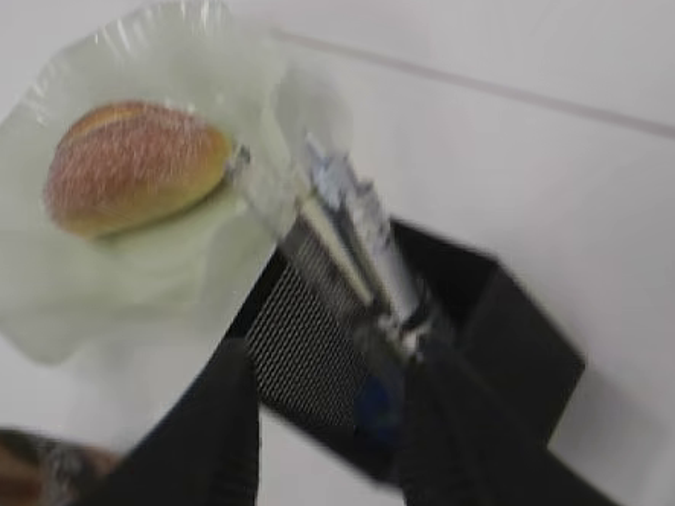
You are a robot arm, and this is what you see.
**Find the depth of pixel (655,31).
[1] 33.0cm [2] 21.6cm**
1

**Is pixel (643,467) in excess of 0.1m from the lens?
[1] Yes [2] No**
1

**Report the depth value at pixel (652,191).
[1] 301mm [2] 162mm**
1

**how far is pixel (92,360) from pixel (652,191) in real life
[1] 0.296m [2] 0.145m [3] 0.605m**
1

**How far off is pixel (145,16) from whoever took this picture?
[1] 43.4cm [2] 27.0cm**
1

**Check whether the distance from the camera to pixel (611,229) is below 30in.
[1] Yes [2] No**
1

